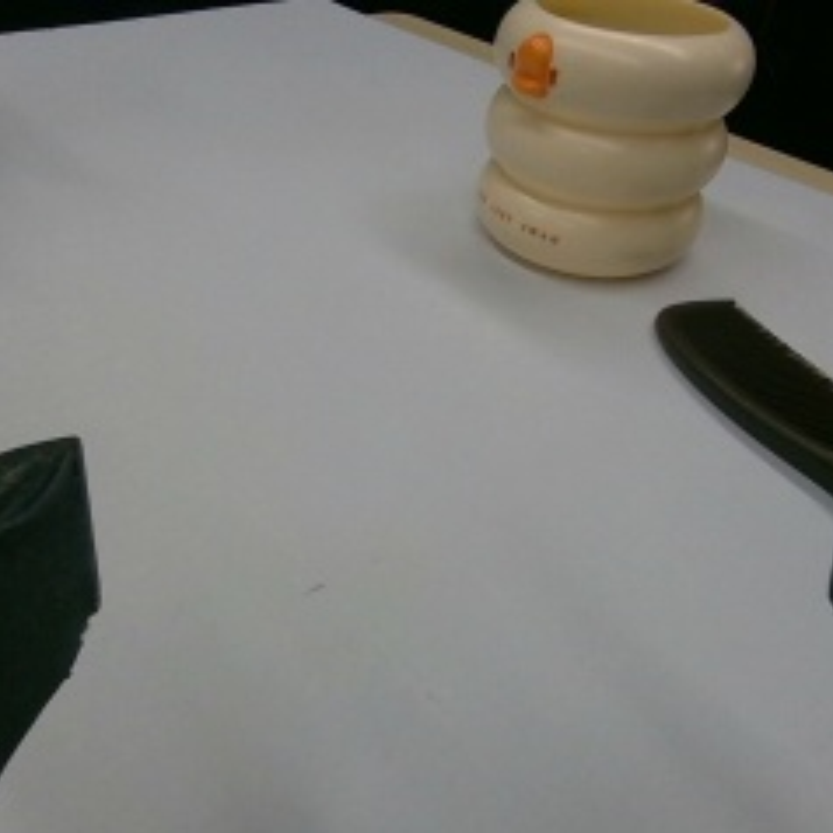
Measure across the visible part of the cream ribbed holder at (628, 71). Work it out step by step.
Real span ≈ 9.7 cm
Opposite edges: (486, 123), (727, 147)
Span in pixels = √((727 - 486)² + (147 - 123)²) = 242 px
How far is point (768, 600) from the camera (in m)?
0.21
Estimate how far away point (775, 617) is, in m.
0.21
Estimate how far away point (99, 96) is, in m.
0.47
